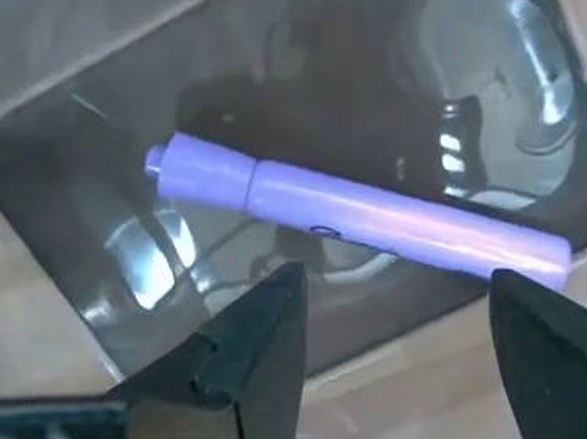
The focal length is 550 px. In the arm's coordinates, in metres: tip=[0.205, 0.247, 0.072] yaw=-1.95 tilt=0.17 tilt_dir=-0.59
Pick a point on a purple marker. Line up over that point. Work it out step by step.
Purple marker: pixel (360, 207)
Going straight down, the gripper lands at: (386, 230)
Offset right in the image: about -0.007 m
Offset up in the image: about 0.007 m
Image right, in the arm's axes = (cos(yaw), sin(yaw)) = (cos(-1.95), sin(-1.95)) = (-0.370, -0.929)
Image up, in the arm's axes = (-sin(yaw), cos(yaw)) = (0.929, -0.370)
Move = offset right * image right + offset up * image up = -0.007 * (-0.370, -0.929) + 0.007 * (0.929, -0.370) = (0.009, 0.004) m
New position = tip + move = (0.205, 0.247) + (0.009, 0.004) = (0.214, 0.251) m
Length of the move = sqrt(0.009^2 + 0.004^2) = 0.010 m
Lined up before moving (within 0.02 m)? 0.010 < 0.02, so yes
